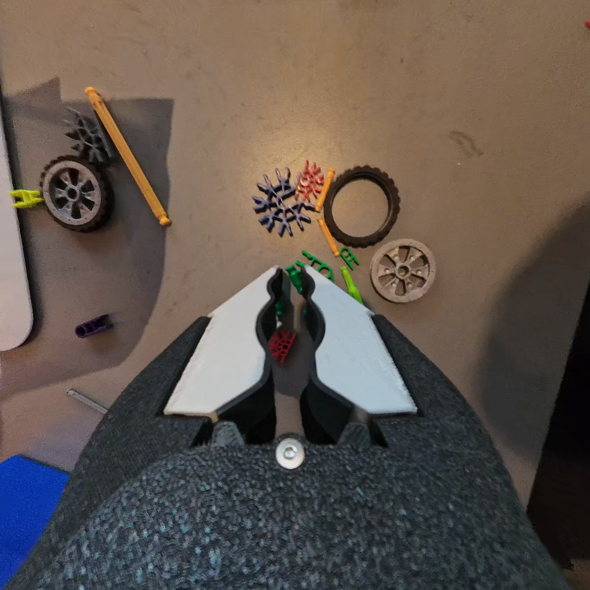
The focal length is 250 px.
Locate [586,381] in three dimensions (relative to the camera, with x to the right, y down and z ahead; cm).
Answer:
(19.4, 5.8, 16.5)

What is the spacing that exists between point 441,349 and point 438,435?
0.398 feet

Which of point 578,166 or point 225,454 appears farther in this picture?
point 578,166

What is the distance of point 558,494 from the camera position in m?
0.22

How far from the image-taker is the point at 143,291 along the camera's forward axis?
0.558 feet

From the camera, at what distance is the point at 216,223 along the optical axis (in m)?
0.16

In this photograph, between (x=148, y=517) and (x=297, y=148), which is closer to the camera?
(x=148, y=517)

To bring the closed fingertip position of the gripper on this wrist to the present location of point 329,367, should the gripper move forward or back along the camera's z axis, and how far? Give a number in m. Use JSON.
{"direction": "back", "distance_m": 0.077}

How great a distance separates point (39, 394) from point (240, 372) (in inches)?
8.62

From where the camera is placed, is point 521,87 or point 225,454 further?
point 521,87

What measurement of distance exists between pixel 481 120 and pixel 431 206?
2.04 inches

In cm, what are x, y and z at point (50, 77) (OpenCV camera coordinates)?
(-15.0, -13.3, 15.2)

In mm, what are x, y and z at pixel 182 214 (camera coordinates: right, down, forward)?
(-73, -52, 160)

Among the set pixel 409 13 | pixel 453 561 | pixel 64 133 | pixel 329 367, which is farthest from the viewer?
pixel 64 133

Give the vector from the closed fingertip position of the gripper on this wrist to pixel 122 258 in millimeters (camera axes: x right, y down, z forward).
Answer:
(-117, -9, 16)

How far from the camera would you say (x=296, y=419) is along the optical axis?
0.582 feet

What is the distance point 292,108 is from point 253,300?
0.395 ft

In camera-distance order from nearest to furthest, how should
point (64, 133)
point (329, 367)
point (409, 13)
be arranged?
point (329, 367) → point (409, 13) → point (64, 133)

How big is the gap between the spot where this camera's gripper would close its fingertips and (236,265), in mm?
41

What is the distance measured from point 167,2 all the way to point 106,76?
0.05 m

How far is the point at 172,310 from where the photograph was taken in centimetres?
17.1

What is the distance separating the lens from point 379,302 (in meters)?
0.16

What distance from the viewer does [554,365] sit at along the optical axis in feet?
0.52

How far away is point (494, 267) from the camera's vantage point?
0.499ft

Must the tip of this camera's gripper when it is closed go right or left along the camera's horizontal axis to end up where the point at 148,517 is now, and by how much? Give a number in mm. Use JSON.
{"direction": "left", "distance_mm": 25}

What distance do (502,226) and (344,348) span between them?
0.459ft

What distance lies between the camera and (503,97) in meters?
0.14
